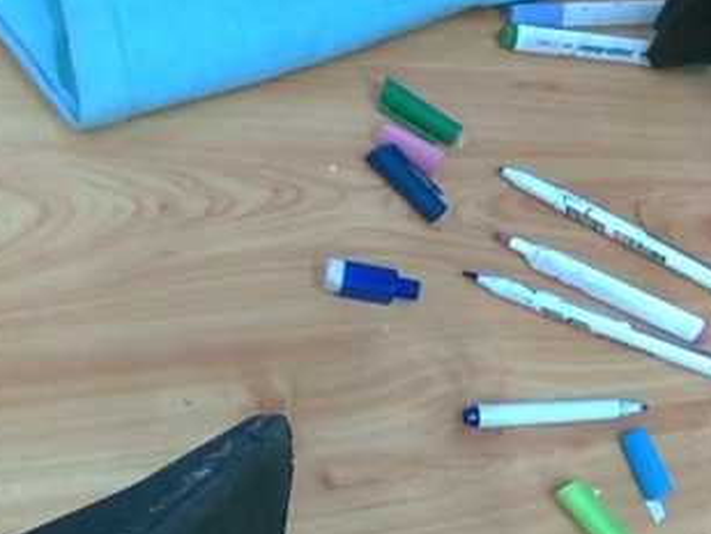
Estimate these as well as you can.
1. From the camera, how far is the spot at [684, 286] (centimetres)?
42.3 centimetres
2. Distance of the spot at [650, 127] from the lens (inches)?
18.1 inches
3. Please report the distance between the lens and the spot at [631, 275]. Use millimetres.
420 millimetres
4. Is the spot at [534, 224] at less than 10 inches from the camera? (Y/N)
N
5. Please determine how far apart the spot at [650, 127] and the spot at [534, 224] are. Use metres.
0.096 metres
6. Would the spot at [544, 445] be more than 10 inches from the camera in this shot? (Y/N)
Y
